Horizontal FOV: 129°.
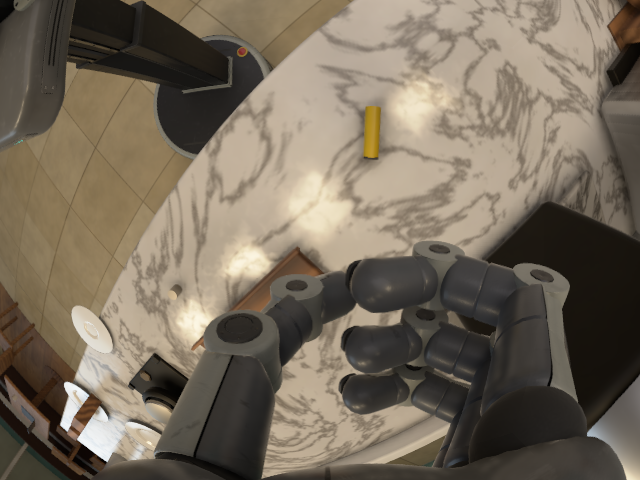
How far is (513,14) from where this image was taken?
344mm

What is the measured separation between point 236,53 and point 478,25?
3.288 ft

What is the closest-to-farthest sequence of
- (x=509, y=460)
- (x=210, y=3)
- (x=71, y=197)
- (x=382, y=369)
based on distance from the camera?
(x=509, y=460) < (x=382, y=369) < (x=210, y=3) < (x=71, y=197)

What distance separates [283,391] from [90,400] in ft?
2.911

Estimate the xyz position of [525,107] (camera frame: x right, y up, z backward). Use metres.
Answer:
(0.401, 0.259, -0.413)

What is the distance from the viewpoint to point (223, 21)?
115.7 cm

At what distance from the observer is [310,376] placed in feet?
2.127

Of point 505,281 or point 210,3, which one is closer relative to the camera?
point 505,281

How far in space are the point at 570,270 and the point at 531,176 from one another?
233 millimetres

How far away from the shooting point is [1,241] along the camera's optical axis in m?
1.711

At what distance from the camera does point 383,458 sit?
0.693 metres

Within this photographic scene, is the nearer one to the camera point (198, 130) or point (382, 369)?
point (382, 369)

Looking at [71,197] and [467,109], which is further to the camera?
[71,197]

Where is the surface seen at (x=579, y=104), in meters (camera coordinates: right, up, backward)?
(0.574, 0.300, -0.391)

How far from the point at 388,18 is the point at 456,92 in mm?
178

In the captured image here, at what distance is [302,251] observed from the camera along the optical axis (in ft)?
1.749

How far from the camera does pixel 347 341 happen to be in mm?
110

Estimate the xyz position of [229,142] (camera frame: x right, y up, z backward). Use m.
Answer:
(-0.160, 0.172, -0.467)

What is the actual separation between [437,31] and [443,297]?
20.07 inches

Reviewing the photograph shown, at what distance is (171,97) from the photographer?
1075mm

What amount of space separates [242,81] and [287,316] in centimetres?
121.8

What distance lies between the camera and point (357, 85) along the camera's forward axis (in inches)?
16.79

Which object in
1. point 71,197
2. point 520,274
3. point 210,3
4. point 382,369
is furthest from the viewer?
point 71,197
